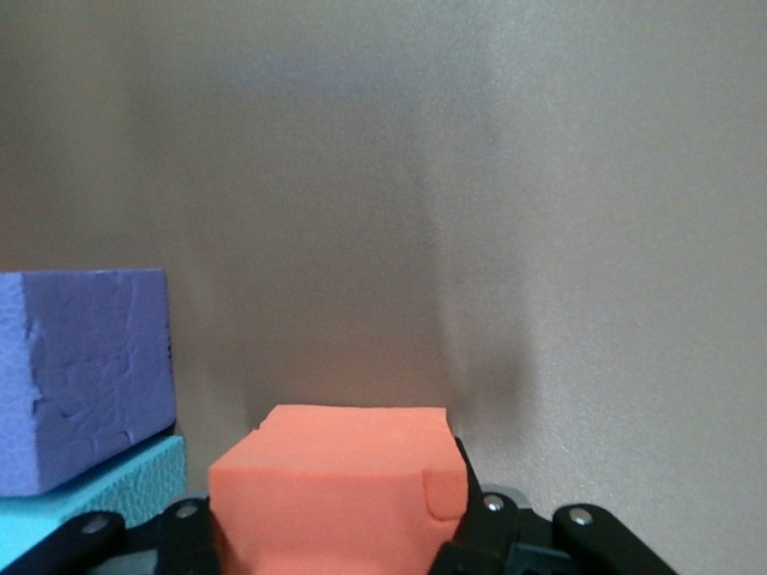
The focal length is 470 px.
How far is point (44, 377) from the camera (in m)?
0.120
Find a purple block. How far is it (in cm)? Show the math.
Location: (79, 379)
Endpoints: (84, 271), (88, 469)
Apparent size = √((88 - 84)² + (469 - 271)²) = 198 px
True size ≈ 5.7 cm
Depth = focal length × true size / apparent size = 470 × 5.7 / 198 = 13.5 cm
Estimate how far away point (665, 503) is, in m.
0.153
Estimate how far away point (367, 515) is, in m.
0.104
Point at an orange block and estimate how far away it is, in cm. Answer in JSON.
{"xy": [337, 490], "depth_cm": 10.4}
